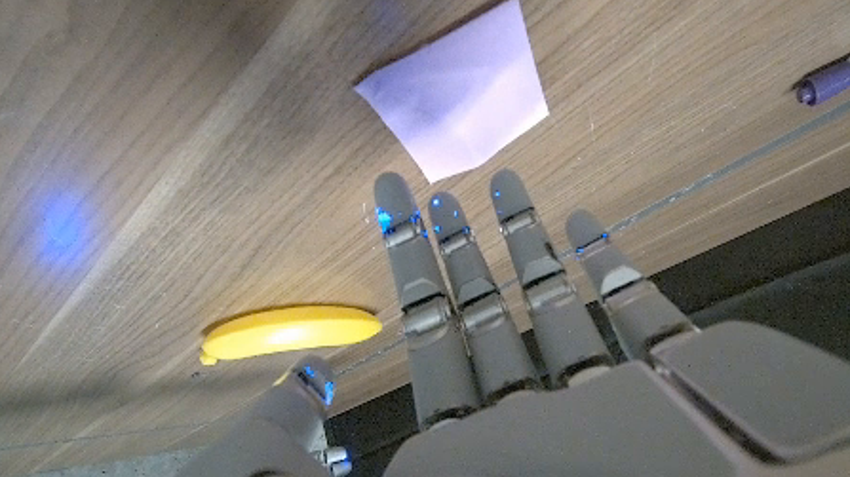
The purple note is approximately 74 millimeters in width.
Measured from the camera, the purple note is 203 millimeters away.
